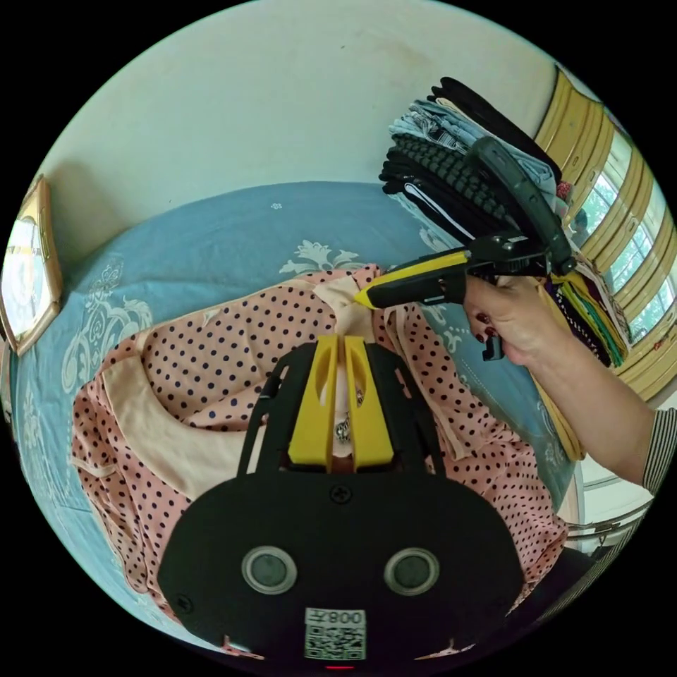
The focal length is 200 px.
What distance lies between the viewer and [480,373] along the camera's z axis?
28.0 centimetres

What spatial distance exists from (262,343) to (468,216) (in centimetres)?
54.0

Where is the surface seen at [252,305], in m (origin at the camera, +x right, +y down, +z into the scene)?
(-0.119, -0.053, 0.251)

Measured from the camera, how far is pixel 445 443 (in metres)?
0.206

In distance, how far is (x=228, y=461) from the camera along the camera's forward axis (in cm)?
16.1

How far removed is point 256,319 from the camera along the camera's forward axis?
24.5cm

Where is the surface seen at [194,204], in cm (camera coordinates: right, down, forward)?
(-37.1, -35.3, 34.4)

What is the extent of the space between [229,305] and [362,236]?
0.294m

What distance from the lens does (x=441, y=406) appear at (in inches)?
8.94

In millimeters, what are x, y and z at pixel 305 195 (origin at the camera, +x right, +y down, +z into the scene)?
(-88, -377, 418)

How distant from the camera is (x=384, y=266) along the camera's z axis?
345 mm

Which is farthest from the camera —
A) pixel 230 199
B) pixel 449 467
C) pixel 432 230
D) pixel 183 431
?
pixel 432 230

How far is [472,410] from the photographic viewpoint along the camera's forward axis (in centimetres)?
22.5

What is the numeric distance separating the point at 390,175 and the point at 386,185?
37 millimetres

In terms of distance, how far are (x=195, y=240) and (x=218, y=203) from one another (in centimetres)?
15.6

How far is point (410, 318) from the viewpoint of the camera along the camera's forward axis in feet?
0.897

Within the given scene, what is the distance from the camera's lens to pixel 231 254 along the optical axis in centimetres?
28.9

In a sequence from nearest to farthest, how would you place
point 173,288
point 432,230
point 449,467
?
1. point 449,467
2. point 173,288
3. point 432,230

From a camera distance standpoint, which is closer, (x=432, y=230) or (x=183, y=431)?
(x=183, y=431)

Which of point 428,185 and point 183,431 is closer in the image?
point 183,431

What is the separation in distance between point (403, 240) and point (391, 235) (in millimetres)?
32

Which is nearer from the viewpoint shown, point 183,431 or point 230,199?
point 183,431

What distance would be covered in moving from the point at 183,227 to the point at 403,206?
0.600m
